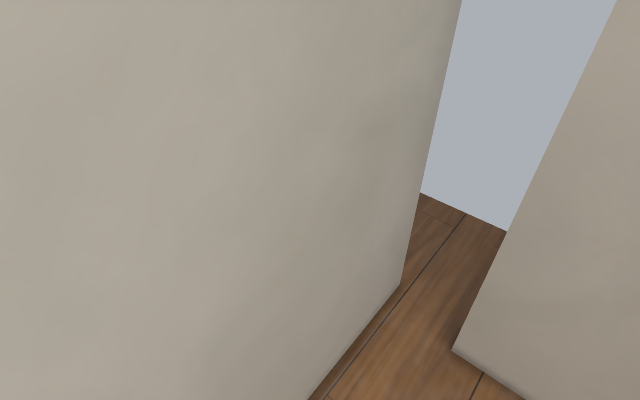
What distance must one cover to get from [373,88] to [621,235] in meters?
0.441

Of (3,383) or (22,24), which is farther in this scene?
(3,383)

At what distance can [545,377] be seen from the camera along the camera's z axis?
808mm

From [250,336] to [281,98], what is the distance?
1.163 ft

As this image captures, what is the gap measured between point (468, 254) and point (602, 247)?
0.673m

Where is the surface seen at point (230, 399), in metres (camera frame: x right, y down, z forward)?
(-0.142, 0.317, 0.572)

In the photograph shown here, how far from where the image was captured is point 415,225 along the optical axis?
1.347 metres

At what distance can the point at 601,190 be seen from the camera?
53.6 centimetres

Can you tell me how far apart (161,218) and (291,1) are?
22.9 centimetres

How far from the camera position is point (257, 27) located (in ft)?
1.029

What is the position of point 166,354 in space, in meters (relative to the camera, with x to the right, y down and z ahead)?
(-0.172, 0.173, 0.404)

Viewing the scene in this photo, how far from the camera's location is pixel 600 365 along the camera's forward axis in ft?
2.286

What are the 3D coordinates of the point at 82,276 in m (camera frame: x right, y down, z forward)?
(-0.187, 0.060, 0.284)

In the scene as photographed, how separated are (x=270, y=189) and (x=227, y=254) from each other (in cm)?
8.9

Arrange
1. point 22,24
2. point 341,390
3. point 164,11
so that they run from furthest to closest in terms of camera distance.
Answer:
point 341,390 → point 164,11 → point 22,24

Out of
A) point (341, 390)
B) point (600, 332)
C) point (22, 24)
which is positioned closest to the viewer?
point (22, 24)

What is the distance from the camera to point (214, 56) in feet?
0.961

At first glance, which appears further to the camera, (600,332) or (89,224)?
(600,332)

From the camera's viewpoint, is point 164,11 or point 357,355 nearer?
point 164,11

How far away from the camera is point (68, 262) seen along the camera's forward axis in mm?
271

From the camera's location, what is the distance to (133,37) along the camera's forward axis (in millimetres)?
240

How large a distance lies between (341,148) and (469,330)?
64.7 cm

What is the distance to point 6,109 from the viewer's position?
8.05 inches
